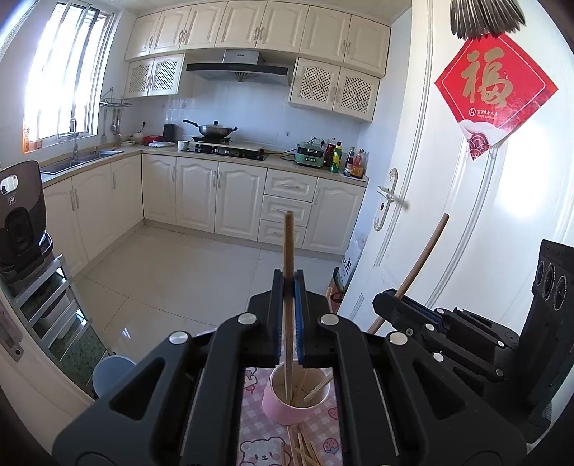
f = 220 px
Operator: What's the distance between the wok at (215, 130) and the pink checked cloth at (251, 405)?
A) 1.30m B) 1.97m
Robot: B
Operator: how much behind the pink cup at (287, 410) is the spot at (399, 249)
A) 0.49m B) 1.02m
Robot: A
Operator: What depth does the camera see the spot at (304, 120) at?
A) 0.94m B) 2.03m
Robot: B
